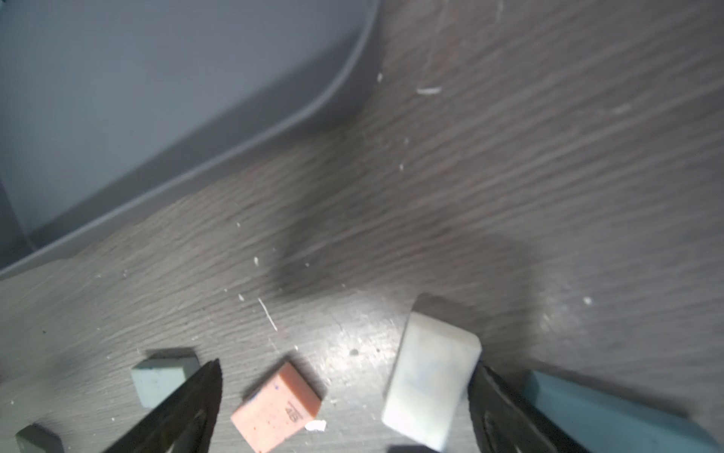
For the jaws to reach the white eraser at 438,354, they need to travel 1.2 inches to the right, 0.3 inches up and 0.0 inches forward.
